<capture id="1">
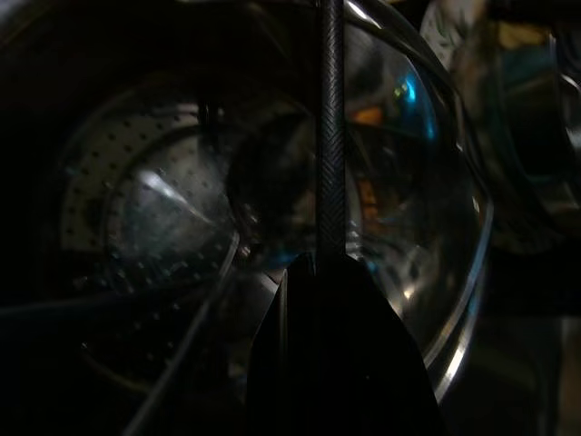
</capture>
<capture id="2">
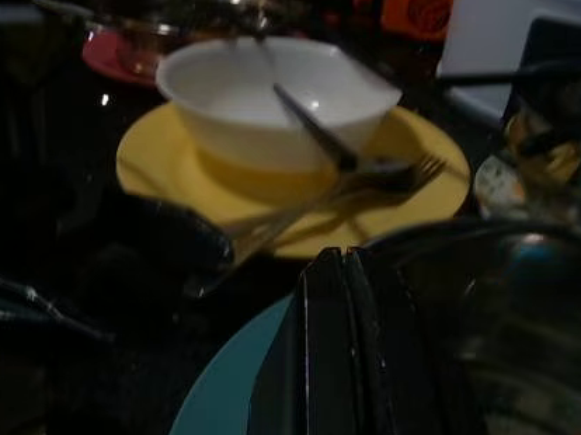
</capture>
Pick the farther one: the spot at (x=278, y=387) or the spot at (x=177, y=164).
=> the spot at (x=177, y=164)
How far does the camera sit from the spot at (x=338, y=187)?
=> 319 mm
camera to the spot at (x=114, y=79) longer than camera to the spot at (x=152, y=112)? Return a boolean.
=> true
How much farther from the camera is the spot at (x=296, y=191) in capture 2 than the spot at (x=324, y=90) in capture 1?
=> 235 mm
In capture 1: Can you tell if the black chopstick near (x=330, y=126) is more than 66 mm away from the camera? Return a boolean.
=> true
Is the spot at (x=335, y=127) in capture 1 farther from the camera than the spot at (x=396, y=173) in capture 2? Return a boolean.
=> false
